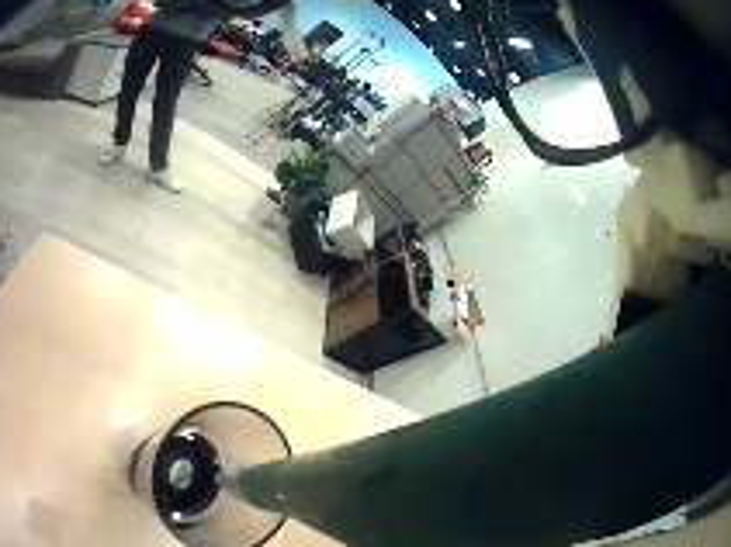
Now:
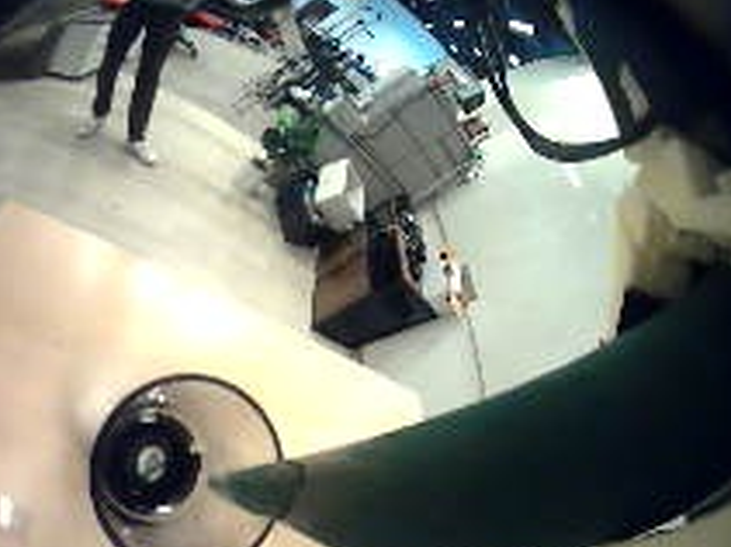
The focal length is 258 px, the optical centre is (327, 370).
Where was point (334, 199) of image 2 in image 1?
[344, 228]
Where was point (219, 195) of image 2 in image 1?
[236, 225]
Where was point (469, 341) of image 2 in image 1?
[476, 365]
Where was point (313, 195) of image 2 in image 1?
[324, 225]
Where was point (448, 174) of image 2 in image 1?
[454, 201]
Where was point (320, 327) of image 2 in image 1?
[332, 353]
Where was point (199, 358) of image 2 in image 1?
[220, 384]
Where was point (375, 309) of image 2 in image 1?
[385, 336]
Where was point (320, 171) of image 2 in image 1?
[331, 201]
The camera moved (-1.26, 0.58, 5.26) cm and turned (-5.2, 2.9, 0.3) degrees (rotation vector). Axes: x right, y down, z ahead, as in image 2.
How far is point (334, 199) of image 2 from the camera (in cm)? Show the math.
In image 1: (344, 228)
Lens distortion: too large to triangulate
Depth ~ 143.2 cm
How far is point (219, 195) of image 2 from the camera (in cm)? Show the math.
In image 1: (236, 225)
Lens distortion: too large to triangulate
Depth ~ 138.3 cm
